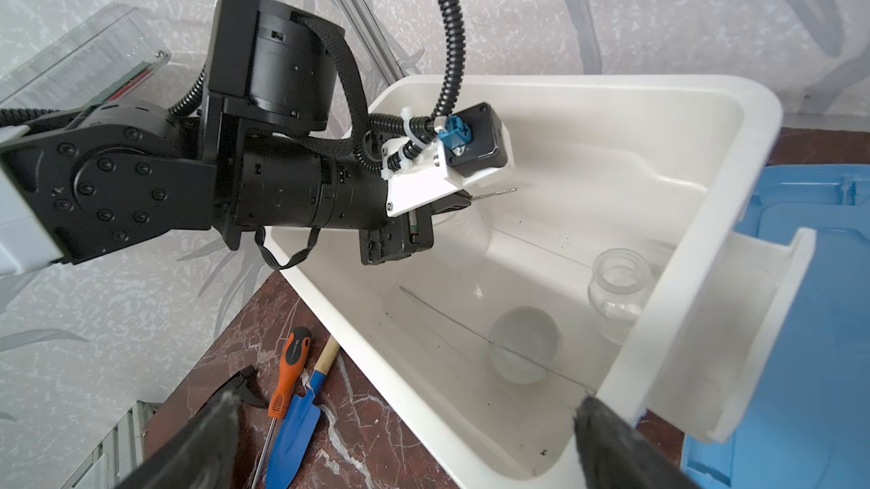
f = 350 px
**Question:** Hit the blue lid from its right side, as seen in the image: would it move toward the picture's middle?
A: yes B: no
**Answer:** A

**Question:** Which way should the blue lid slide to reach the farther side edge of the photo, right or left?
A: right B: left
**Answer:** B

